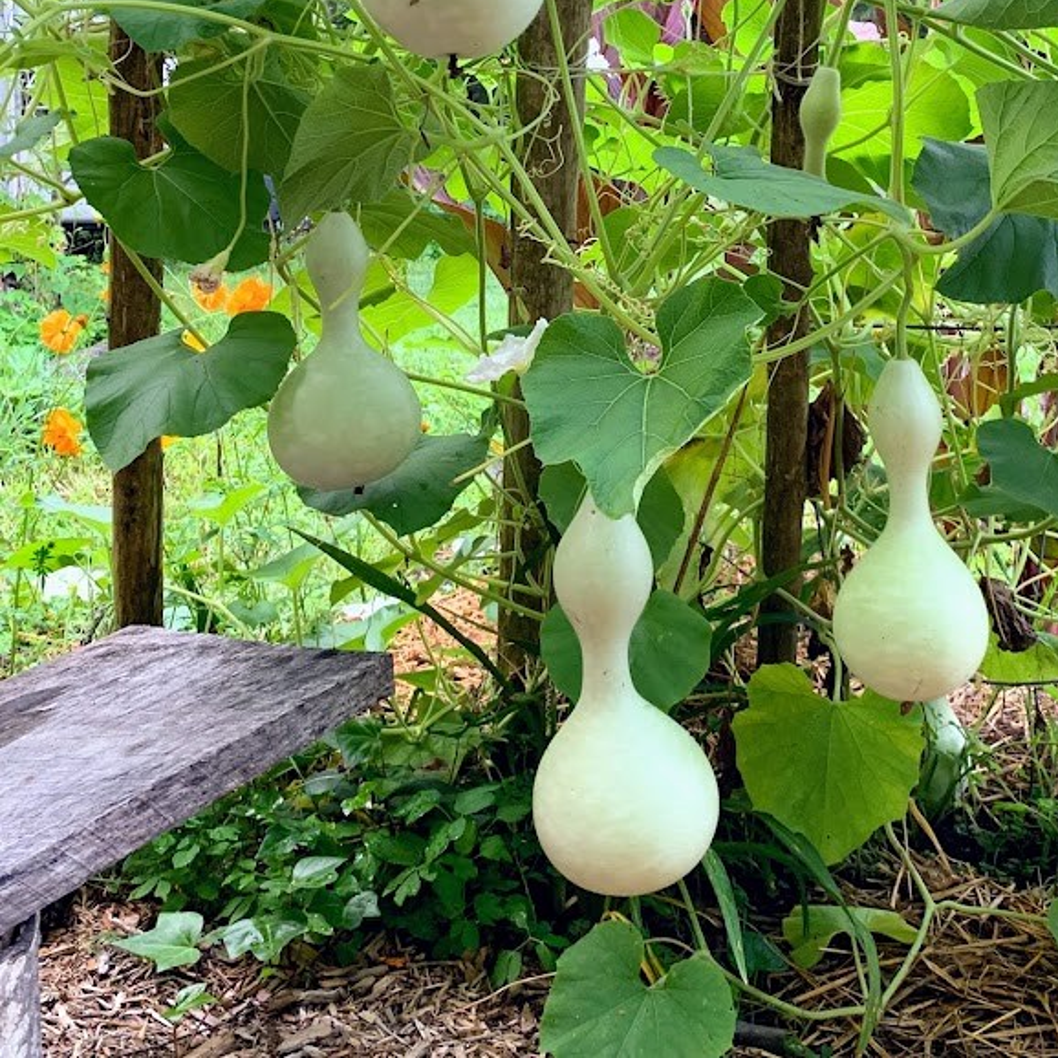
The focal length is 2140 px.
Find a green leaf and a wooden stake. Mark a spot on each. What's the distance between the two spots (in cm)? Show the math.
Green leaf: pixel (766, 183), depth: about 188.8 cm
Wooden stake: pixel (788, 138), depth: about 242.8 cm
Difference across the image: about 9.9 cm
Depth difference = 242.8 - 188.8 = 54.0 cm
Distance = sqrt(difference across the image^2 + depth difference^2) = sqrt(9.9^2 + 54.0^2) = 54.9 cm
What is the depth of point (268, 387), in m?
2.306
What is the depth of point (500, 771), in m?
2.818
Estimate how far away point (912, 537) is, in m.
2.055
